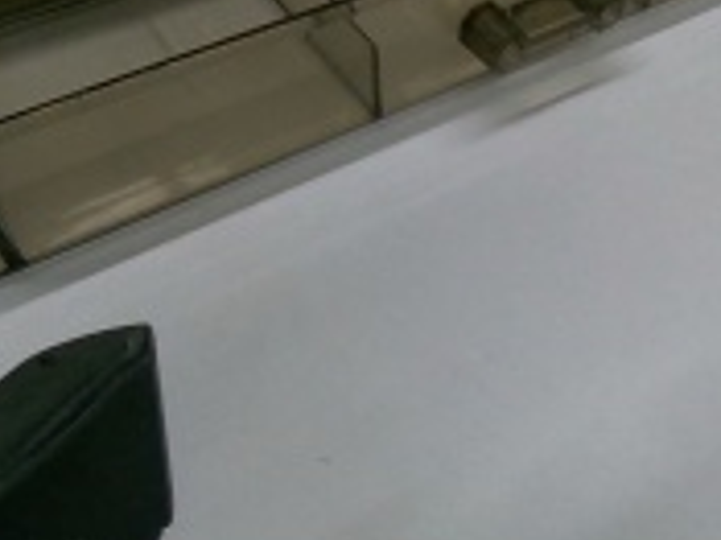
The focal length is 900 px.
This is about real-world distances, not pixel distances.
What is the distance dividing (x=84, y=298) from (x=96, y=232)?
1.3 cm

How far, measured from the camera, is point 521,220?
6.57 inches

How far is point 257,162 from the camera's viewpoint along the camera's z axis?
17.6 cm

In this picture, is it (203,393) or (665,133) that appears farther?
(665,133)

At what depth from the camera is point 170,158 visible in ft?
0.54

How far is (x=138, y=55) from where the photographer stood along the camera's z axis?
20.1 cm

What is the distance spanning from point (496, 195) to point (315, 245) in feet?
0.12

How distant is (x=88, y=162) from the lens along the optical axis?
0.511 ft

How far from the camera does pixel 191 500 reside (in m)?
0.14

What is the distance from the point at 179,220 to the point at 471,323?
0.06 meters

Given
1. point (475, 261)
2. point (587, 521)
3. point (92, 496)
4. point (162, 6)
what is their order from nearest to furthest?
1. point (92, 496)
2. point (587, 521)
3. point (475, 261)
4. point (162, 6)

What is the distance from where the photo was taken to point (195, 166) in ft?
0.55

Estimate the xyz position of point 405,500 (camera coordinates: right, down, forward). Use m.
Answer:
(0.007, 0.035, 0.133)

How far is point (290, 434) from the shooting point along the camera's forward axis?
0.464 ft

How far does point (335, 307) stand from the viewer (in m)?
0.16

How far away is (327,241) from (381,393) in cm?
3.4

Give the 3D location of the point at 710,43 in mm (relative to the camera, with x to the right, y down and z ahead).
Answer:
(80, -52, 197)

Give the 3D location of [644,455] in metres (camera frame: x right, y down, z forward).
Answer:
(0.044, 0.029, 0.134)

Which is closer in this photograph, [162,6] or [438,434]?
[438,434]

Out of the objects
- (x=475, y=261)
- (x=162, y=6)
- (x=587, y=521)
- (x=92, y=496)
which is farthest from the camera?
(x=162, y=6)

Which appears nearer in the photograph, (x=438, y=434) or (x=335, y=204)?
(x=438, y=434)

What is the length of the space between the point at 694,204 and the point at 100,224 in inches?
4.34

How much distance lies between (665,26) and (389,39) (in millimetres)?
74
